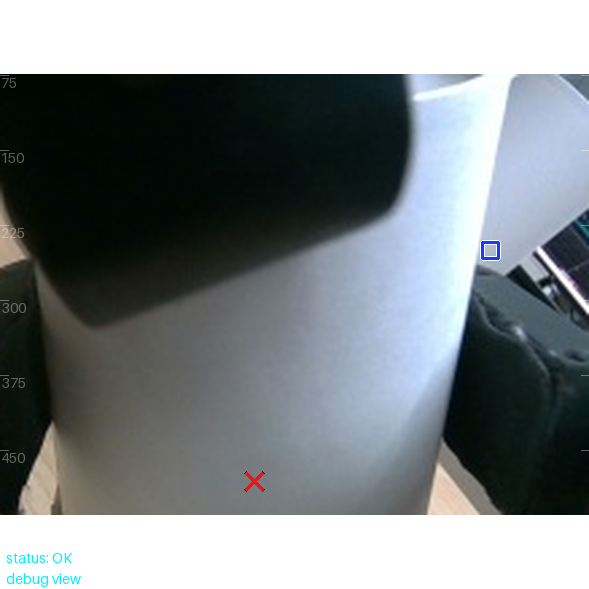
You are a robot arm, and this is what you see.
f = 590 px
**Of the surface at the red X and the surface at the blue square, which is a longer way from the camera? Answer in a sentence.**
Between the surface at the blue square and the surface at the red X, the one that lies farther from the camera is the surface at the blue square.

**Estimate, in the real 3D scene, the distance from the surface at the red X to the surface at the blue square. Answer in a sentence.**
The surface at the blue square lies at a distance from the surface at the red X of about 18.3 cm.

